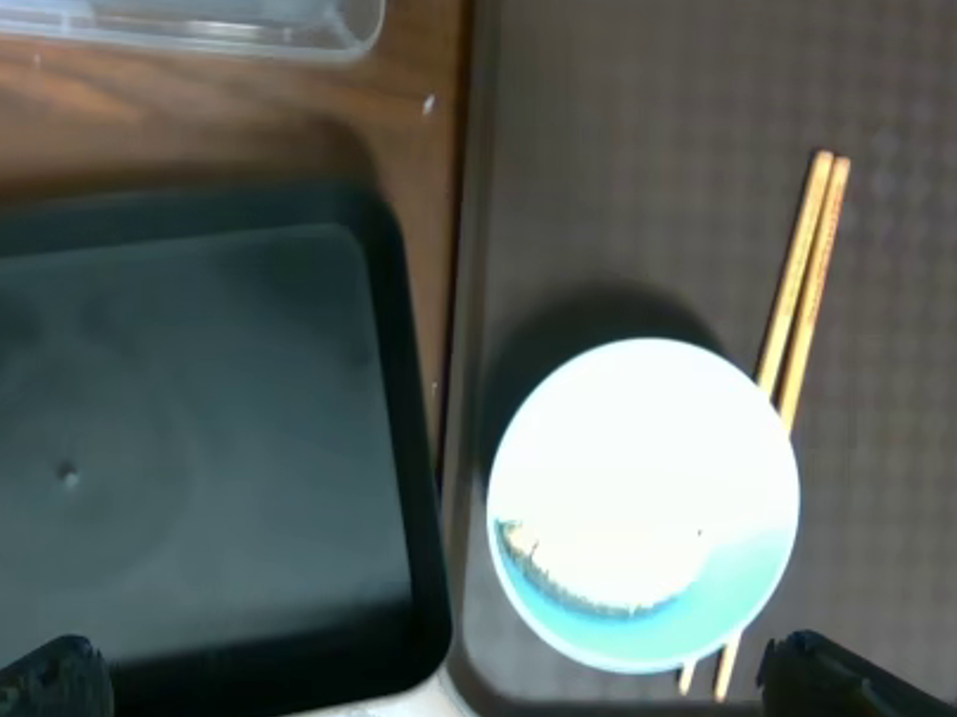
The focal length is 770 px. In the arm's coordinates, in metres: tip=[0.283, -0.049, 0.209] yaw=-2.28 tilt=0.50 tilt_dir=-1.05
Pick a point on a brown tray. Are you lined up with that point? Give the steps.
Brown tray: at (666, 84)
Where the gripper would land: (331, 492)
Offset right in the picture ≈ 0.140 m
Offset up in the picture ≈ 0.174 m
Picture right, in the arm's axes = (cos(yaw), sin(yaw)) = (cos(-2.28), sin(-2.28)) = (-0.651, -0.759)
Picture up, in the arm's axes = (-sin(yaw), cos(yaw)) = (0.759, -0.651)
Move = offset right × picture right + offset up × picture up = 0.140 × (-0.651, -0.759) + 0.174 × (0.759, -0.651) = (0.041, -0.220) m
Target = tip + move = (0.283, -0.049) + (0.041, -0.220) = (0.324, -0.269) m
Length of the move = √(0.041² + (-0.220)²) = 0.224 m
Lined up (within 0.02 m)? 0.224 ≥ 0.02, so no
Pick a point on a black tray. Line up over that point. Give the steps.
Black tray: at (79, 376)
Where the gripper would land: (331, 492)
Offset right in the picture ≈ -0.097 m
Offset up in the picture ≈ 0.045 m
Picture right, in the arm's axes = (cos(yaw), sin(yaw)) = (cos(-2.28), sin(-2.28)) = (-0.651, -0.759)
Picture up, in the arm's axes = (-sin(yaw), cos(yaw)) = (0.759, -0.651)
Move = offset right × picture right + offset up × picture up = -0.097 × (-0.651, -0.759) + 0.045 × (0.759, -0.651) = (0.097, 0.044) m
Target = tip + move = (0.283, -0.049) + (0.097, 0.044) = (0.380, -0.005) m
Length of the move = √(0.097² + 0.044²) = 0.107 m
Lined up before moving (within 0.02 m)? 0.107 ≥ 0.02, so no
